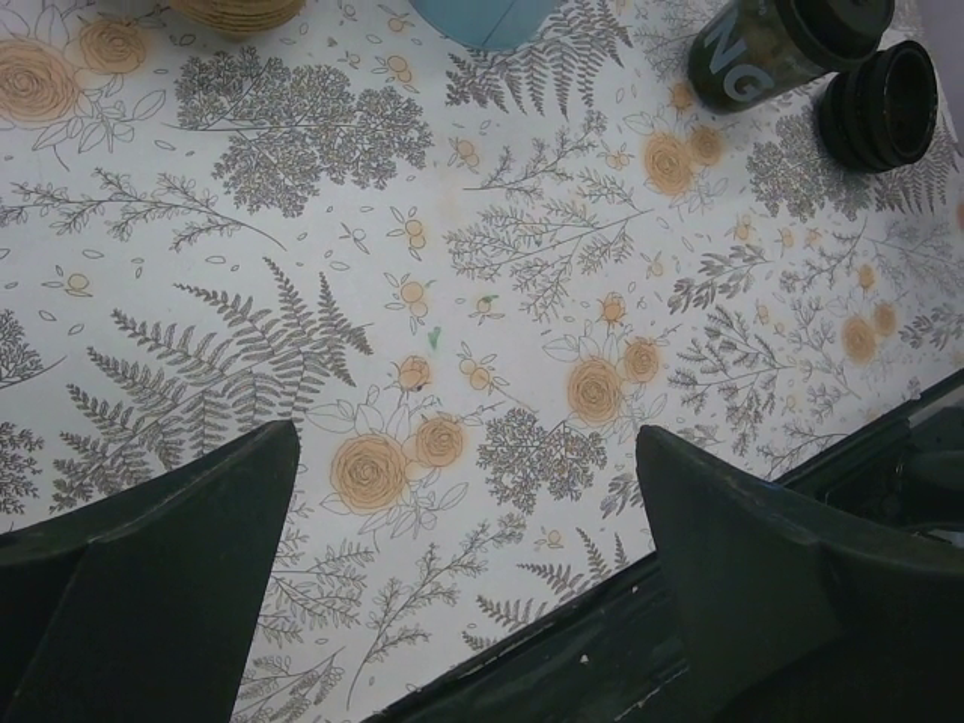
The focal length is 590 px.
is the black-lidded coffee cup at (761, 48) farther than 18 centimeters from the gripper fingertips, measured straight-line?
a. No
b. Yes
b
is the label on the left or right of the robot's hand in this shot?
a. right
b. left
a
